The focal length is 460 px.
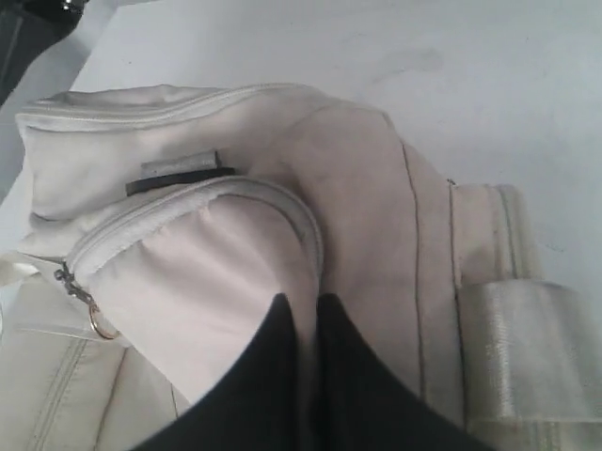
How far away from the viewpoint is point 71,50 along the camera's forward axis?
2.091 feet

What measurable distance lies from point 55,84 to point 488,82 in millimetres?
537

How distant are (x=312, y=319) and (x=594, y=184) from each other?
28.7 cm

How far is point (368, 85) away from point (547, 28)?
158 millimetres

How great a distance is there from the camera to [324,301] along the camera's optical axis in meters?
0.110

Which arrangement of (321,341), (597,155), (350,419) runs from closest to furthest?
(350,419), (321,341), (597,155)

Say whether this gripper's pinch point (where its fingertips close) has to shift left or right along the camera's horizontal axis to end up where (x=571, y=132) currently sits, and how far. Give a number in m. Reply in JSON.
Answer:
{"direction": "right", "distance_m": 0.194}

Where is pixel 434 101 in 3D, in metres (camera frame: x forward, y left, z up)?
(0.388, -0.112, 0.087)

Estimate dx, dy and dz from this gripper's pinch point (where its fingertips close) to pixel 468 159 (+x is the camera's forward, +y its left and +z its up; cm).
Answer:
(22.9, -12.5, 6.6)

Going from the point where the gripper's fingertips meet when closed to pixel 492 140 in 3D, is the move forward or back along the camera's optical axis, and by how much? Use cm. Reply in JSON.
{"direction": "forward", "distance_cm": 23.1}

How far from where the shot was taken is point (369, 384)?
76mm

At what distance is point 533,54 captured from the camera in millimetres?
391

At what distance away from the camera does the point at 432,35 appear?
439mm

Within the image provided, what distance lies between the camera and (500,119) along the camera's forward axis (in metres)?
0.360

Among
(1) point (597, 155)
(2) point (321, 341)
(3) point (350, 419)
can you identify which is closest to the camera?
(3) point (350, 419)

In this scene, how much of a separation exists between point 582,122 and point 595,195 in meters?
0.064

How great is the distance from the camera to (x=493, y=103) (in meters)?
0.371

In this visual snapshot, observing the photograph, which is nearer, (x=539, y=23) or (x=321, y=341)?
(x=321, y=341)

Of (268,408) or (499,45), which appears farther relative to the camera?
(499,45)

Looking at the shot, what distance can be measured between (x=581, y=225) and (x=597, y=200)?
22 millimetres

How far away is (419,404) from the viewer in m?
0.071

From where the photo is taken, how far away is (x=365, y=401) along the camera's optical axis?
0.071 metres

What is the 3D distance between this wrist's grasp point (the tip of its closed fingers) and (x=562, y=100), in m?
0.328

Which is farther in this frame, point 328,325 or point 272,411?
point 328,325

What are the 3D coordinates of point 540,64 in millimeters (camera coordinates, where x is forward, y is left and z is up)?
(383, -197, 115)

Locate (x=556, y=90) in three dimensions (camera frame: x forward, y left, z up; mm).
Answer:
(362, -199, 88)

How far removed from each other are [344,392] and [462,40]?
1.370ft
